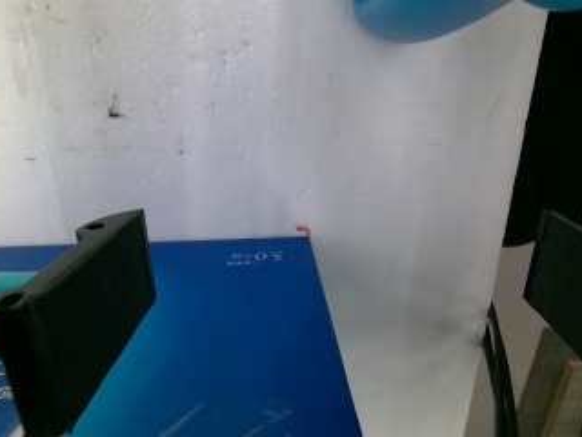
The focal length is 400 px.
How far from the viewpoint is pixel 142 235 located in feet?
0.321

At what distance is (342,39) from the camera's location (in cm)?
22.7

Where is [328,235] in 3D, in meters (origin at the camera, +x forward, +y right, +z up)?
(0.269, 0.026, -0.012)

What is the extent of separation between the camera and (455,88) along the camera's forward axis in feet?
0.789

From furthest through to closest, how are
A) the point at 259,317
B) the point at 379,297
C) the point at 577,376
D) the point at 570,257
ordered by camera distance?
the point at 577,376
the point at 379,297
the point at 259,317
the point at 570,257

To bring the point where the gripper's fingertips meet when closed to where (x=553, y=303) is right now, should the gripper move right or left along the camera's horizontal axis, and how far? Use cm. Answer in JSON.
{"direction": "right", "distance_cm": 4.8}

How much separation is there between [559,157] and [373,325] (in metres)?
0.202

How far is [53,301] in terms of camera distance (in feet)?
0.211

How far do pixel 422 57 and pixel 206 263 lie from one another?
17.7 centimetres

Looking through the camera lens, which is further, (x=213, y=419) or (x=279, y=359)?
(x=279, y=359)

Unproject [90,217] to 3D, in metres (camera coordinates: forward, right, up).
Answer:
(0.253, -0.127, 0.001)

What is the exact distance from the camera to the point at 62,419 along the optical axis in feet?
0.215

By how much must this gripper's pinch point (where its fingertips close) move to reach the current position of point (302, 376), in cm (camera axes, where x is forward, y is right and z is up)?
(3.4, -0.9, -5.1)

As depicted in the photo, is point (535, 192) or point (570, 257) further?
point (535, 192)

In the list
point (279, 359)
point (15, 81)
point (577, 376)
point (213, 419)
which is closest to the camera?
point (213, 419)

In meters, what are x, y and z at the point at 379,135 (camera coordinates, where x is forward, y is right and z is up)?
(0.248, 0.056, 0.052)

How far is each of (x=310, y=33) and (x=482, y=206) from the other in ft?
0.535

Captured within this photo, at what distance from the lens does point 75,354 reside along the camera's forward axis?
6.9 cm

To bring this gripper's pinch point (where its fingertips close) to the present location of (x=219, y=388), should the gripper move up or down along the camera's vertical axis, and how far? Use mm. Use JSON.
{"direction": "down", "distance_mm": 53}

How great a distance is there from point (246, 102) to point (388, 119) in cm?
8.8

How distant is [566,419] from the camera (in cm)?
120.3

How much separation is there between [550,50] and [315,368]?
273mm

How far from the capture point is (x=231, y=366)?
0.496ft

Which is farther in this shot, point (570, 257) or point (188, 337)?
point (188, 337)

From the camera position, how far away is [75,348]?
70 millimetres

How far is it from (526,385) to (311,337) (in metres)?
1.335

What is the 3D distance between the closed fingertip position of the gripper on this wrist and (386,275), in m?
0.182
